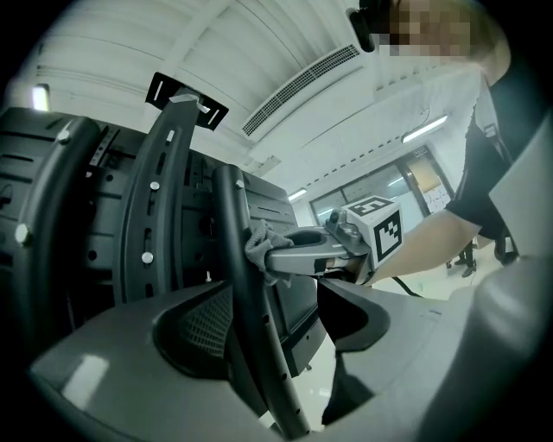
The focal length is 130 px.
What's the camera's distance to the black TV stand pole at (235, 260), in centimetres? 14.7 cm.
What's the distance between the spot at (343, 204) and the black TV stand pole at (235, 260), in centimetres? 365.8 cm.
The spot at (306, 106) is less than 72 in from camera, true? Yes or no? Yes.
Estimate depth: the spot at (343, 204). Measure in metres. 3.266 m.
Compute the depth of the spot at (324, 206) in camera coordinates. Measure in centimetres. 355.9 cm.
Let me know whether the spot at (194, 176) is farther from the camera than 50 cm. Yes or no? No.
